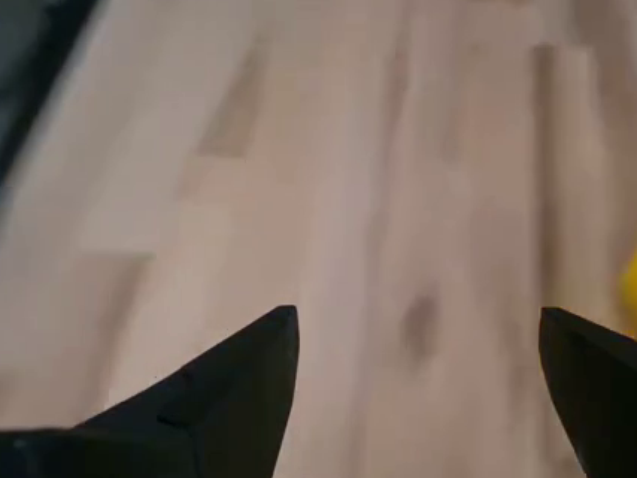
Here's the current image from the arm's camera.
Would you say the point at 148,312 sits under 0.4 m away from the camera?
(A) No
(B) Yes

B

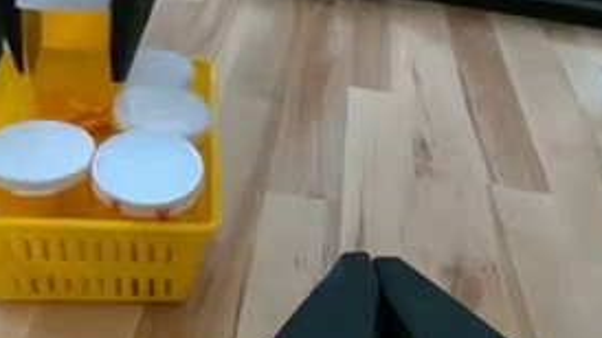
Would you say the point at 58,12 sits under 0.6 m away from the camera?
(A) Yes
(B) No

A

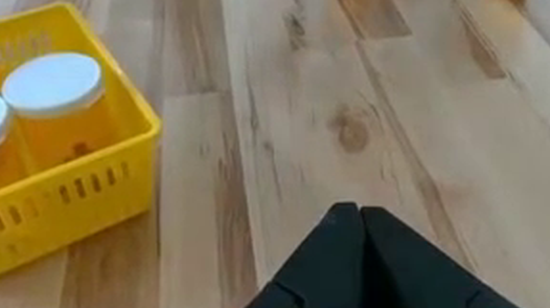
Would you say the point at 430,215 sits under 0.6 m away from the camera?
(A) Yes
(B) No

A

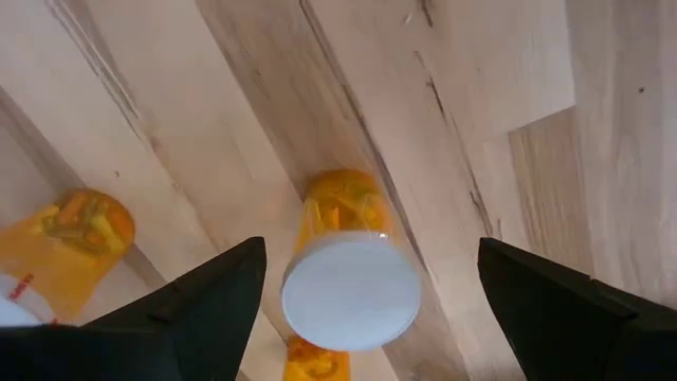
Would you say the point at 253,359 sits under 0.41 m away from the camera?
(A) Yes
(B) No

A

